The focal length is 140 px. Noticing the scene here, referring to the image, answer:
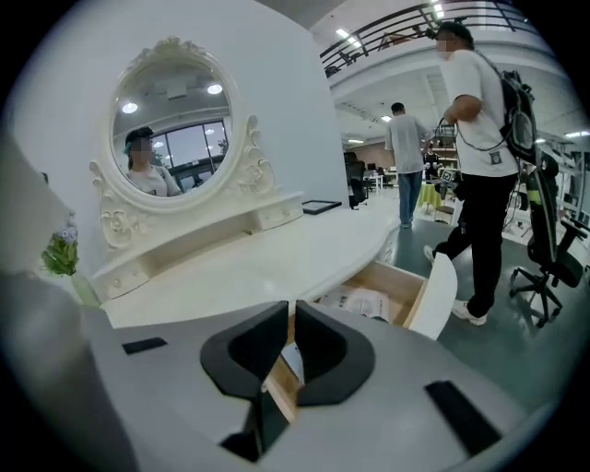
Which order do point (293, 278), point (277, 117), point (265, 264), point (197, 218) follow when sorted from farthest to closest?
point (277, 117) → point (197, 218) → point (265, 264) → point (293, 278)

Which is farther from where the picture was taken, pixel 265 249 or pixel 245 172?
pixel 245 172

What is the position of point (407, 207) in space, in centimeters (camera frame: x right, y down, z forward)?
(166.1, -36.8, 170.8)

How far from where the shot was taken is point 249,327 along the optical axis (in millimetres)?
62

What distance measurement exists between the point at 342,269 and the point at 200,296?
252 mm

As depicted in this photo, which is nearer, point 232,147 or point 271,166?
point 232,147

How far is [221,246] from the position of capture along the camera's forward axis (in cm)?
39.7

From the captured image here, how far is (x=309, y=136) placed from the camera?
614 mm

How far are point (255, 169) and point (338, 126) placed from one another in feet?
2.189

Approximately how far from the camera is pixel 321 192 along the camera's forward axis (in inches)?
29.04

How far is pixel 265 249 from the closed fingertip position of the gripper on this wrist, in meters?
0.231

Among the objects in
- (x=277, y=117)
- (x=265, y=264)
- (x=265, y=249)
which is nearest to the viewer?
(x=265, y=264)

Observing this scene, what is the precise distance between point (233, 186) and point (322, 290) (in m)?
0.443

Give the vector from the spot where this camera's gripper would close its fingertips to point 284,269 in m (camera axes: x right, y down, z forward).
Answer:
(-0.013, 0.013, 0.135)

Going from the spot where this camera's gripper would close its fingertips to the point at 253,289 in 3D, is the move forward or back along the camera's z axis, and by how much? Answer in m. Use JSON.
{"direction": "forward", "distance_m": 0.103}

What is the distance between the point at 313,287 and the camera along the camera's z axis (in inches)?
7.59

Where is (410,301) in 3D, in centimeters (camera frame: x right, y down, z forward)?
(23.9, 14.4, 22.1)

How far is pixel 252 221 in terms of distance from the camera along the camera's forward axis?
17.68 inches

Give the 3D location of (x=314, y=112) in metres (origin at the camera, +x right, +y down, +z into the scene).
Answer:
(0.103, -0.648, 0.602)

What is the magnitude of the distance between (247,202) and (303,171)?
1.040ft

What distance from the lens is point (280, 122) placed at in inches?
19.75

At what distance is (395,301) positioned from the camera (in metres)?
0.252

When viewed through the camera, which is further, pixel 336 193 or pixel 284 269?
pixel 336 193

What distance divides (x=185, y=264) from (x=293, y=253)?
0.316 meters

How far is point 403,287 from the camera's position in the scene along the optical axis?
23.4 cm

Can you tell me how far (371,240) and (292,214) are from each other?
281mm

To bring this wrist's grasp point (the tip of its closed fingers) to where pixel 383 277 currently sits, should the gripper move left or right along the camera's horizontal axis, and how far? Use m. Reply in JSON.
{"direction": "right", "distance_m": 0.204}
